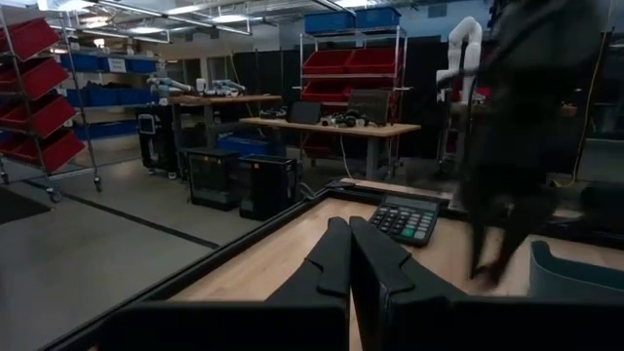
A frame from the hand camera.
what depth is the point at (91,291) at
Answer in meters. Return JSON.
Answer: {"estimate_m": 1.78}
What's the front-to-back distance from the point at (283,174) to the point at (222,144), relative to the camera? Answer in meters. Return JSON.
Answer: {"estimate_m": 1.06}
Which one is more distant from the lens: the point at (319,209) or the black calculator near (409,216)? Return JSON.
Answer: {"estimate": "point at (319,209)"}
